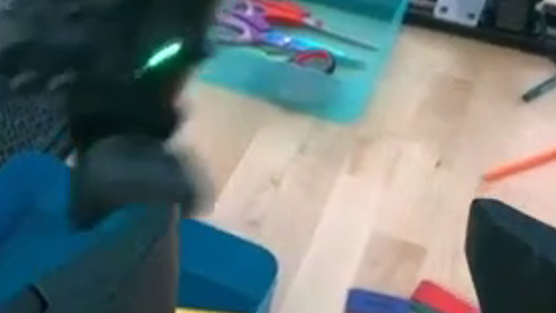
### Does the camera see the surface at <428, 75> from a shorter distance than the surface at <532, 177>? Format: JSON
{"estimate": false}

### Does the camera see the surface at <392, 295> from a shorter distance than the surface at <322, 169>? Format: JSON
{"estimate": true}

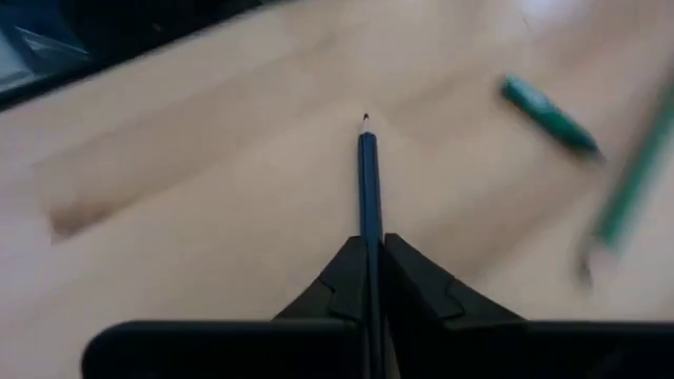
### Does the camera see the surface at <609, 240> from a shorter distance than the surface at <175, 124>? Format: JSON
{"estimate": true}

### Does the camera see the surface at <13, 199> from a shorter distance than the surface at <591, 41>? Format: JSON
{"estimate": true}

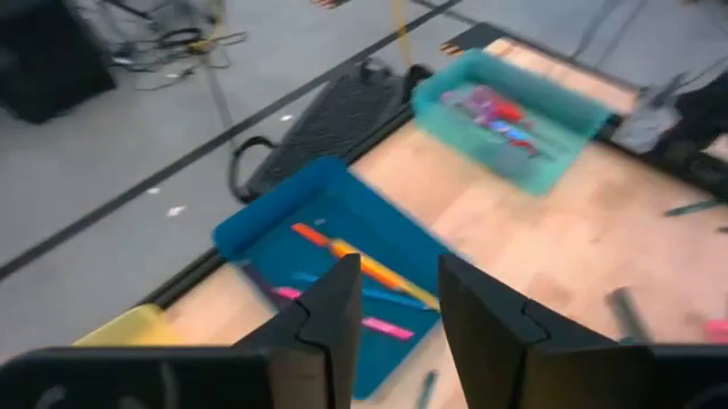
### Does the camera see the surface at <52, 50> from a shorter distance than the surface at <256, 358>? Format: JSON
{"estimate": false}

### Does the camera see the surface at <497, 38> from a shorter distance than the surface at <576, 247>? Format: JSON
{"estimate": false}

